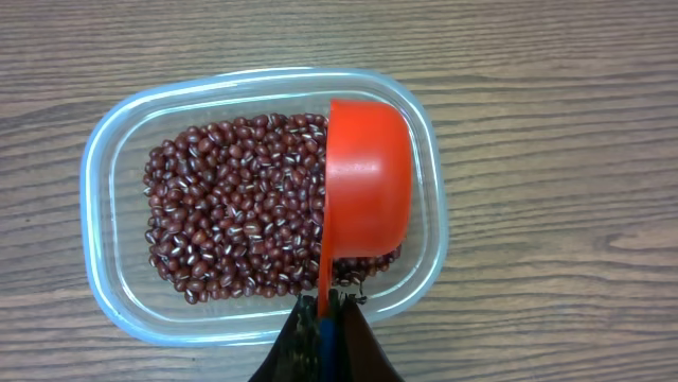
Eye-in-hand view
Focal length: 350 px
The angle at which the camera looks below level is 85 deg.
